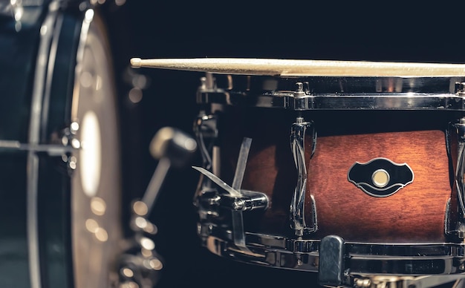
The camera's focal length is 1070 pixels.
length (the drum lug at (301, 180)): 10 centimetres
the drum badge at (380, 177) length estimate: 5 centimetres
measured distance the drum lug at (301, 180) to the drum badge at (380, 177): 7 centimetres
